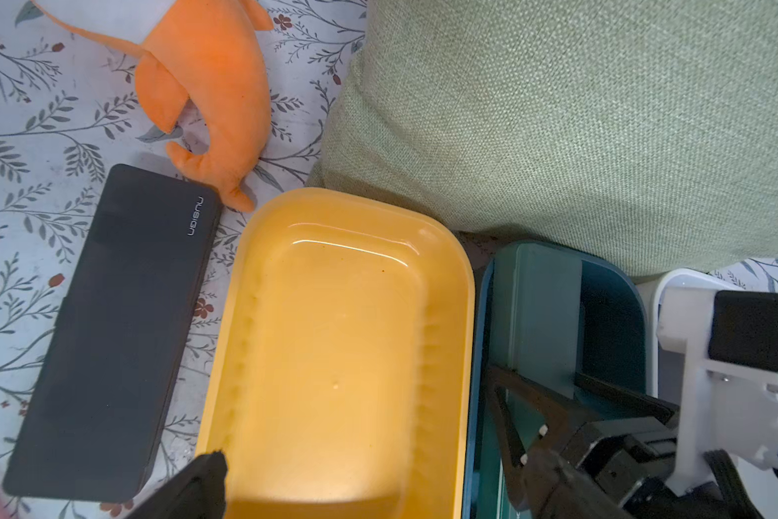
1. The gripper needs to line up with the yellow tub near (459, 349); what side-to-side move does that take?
Right by 0.052 meters.
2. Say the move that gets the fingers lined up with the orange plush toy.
Left by 0.116 meters, up by 0.100 meters.
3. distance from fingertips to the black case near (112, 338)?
~0.215 meters.
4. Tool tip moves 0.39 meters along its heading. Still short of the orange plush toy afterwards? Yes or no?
No.
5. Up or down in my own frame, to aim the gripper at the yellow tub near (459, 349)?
Down.
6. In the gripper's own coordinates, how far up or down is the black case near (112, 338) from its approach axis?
Down by 0.040 meters.
